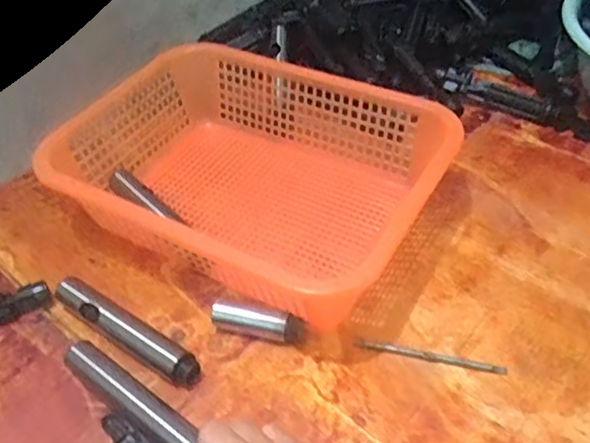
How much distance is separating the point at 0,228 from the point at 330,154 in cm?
34.5

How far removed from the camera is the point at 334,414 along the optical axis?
17.49 inches

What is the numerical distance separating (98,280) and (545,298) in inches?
15.54

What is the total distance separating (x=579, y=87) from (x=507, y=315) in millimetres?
343

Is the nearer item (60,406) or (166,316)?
(60,406)

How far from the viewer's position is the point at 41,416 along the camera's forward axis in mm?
456

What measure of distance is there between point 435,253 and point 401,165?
0.10m

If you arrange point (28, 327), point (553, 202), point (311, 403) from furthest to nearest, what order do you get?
point (553, 202) > point (28, 327) > point (311, 403)

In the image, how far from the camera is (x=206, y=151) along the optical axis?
0.66m

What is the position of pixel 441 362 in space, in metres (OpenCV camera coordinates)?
(0.115, 0.111, 0.467)

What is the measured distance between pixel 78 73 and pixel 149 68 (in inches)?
3.66

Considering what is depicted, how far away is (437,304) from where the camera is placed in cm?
50.7

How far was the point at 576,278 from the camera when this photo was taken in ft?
1.69

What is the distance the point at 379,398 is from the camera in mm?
450

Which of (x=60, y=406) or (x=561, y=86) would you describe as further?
(x=561, y=86)

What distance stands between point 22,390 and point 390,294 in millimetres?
311

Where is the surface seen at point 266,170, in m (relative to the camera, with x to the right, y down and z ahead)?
(-0.030, -0.054, 0.634)

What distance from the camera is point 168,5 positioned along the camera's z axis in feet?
2.34

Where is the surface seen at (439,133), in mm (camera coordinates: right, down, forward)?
(134, -81, 551)

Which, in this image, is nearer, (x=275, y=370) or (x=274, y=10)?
(x=275, y=370)

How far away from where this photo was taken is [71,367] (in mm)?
470

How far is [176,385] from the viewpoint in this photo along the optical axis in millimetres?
464

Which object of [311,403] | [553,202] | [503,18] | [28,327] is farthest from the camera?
[503,18]
